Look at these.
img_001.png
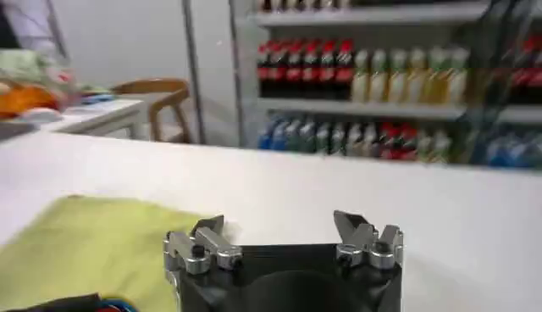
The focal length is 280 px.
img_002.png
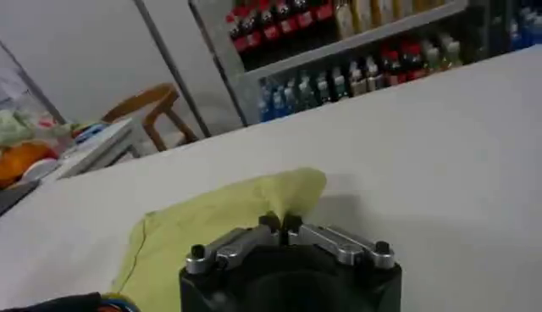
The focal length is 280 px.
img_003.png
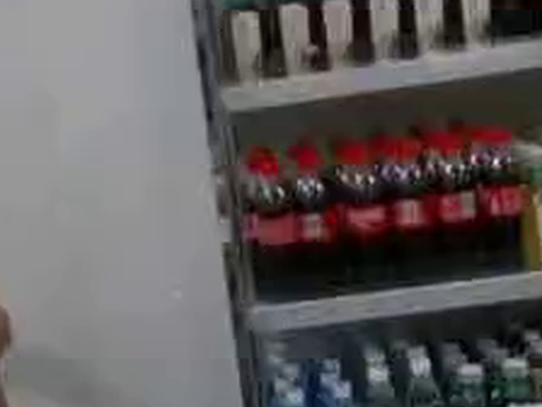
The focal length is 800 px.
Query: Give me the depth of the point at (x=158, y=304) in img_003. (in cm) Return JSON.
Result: {"result_cm": 186.7}
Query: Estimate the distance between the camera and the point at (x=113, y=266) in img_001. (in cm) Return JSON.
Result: {"result_cm": 31.1}
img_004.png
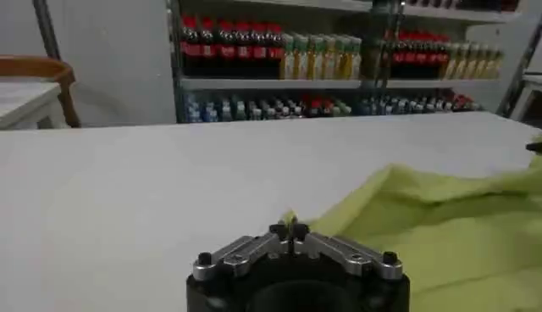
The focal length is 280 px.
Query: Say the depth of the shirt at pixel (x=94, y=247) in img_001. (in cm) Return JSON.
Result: {"result_cm": 34.2}
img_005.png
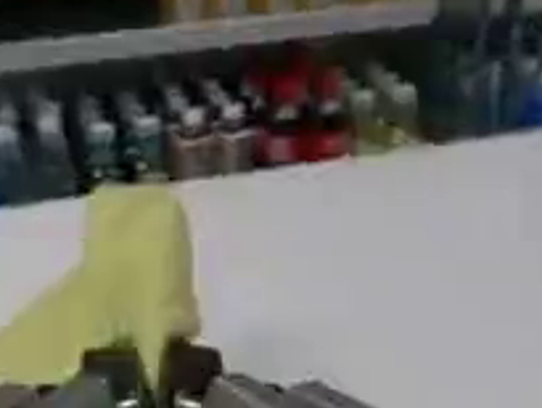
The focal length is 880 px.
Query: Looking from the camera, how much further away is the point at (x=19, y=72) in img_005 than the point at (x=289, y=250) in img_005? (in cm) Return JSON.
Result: {"result_cm": 93.1}
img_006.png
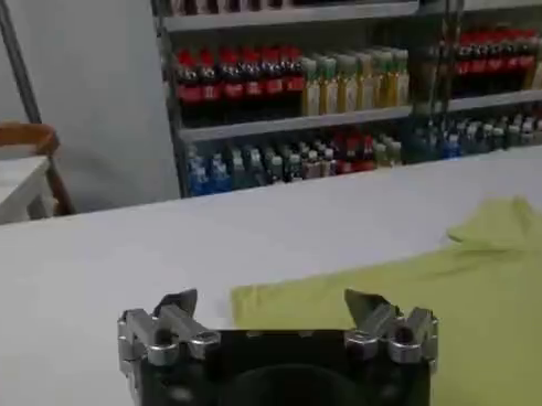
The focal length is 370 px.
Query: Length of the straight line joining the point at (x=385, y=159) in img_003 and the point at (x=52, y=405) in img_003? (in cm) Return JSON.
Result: {"result_cm": 106.5}
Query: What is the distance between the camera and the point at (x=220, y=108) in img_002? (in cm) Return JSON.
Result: {"result_cm": 203.1}
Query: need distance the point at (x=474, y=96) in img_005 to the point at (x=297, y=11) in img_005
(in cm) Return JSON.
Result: {"result_cm": 30.9}
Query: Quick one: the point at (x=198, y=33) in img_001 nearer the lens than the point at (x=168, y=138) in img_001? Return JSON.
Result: {"result": false}
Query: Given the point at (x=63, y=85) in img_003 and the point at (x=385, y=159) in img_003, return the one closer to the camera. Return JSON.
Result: {"result": "point at (x=385, y=159) in img_003"}
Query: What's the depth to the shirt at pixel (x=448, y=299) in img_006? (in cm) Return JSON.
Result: {"result_cm": 35.8}
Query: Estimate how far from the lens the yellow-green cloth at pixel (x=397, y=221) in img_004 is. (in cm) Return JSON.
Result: {"result_cm": 30.9}
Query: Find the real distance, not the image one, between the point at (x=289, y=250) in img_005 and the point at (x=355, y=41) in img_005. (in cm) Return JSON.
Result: {"result_cm": 116.5}
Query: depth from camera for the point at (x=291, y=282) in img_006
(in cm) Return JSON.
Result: {"result_cm": 38.9}
